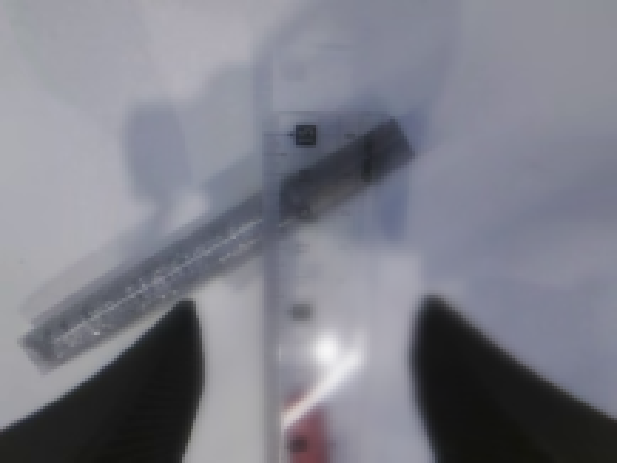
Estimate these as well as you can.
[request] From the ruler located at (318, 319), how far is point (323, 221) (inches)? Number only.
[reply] 1.3
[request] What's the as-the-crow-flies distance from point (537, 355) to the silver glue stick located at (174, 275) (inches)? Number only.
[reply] 4.6
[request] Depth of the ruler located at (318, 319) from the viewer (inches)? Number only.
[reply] 5.9
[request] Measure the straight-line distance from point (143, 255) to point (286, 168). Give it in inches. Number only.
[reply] 2.0
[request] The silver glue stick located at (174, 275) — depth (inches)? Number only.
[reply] 5.4
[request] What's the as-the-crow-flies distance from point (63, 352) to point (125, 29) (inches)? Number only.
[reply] 3.8
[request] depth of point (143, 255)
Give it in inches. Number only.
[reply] 5.6
